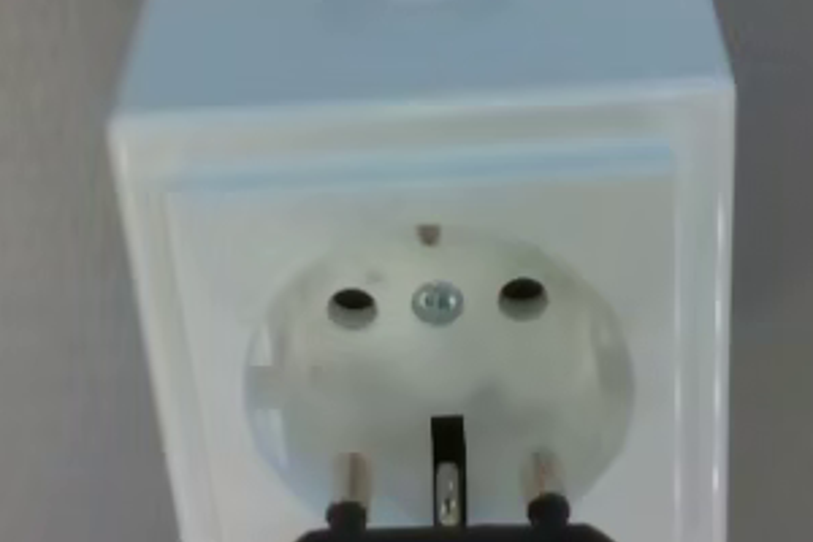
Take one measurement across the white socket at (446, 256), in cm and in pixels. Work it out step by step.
True size ≈ 5.9 cm
Edge pixels: (135, 272), (727, 242)
Size in pixels = √((727 − 135)² + (272 − 242)²) = 593 px
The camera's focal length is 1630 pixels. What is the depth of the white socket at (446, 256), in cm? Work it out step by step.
Depth = focal length × true size / size in pixels = 1630 × 5.9 / 593 = 16.2 cm
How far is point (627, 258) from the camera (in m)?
0.161
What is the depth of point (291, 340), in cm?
17.9
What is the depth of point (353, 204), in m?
0.158
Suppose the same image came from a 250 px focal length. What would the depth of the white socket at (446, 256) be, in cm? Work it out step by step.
Depth = focal length × true size / size in pixels = 250 × 5.9 / 593 = 2.5 cm
